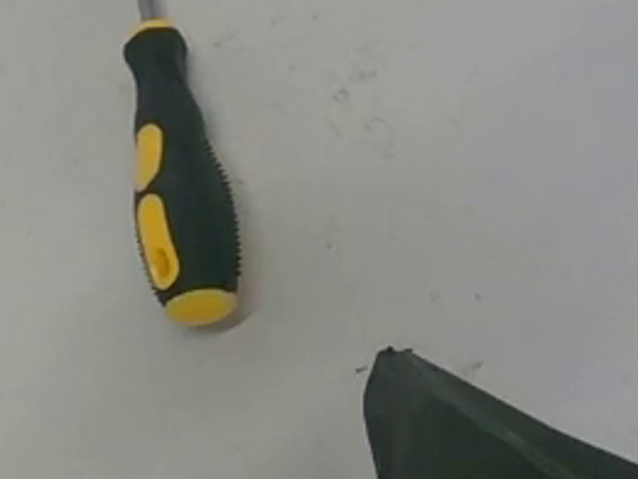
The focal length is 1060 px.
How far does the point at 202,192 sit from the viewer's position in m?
0.308

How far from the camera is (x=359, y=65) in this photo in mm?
338

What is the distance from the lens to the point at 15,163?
360 mm

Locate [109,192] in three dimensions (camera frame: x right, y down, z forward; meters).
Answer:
(-0.069, -0.015, 0.345)

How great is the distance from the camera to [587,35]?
1.060 feet

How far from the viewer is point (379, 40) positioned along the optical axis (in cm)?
33.9

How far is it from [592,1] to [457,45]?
0.038 meters

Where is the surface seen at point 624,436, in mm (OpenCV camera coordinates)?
(72, 48, 282)

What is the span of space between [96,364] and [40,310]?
0.029 meters

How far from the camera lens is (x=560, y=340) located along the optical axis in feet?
0.965

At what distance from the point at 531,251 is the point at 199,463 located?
108 millimetres

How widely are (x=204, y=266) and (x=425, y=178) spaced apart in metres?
0.069

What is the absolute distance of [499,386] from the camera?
29.4cm

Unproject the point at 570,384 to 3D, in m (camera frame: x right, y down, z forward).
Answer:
(0.061, 0.037, 0.289)

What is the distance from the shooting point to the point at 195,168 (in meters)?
0.313

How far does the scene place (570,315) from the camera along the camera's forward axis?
29.6 cm

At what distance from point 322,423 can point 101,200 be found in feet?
0.347
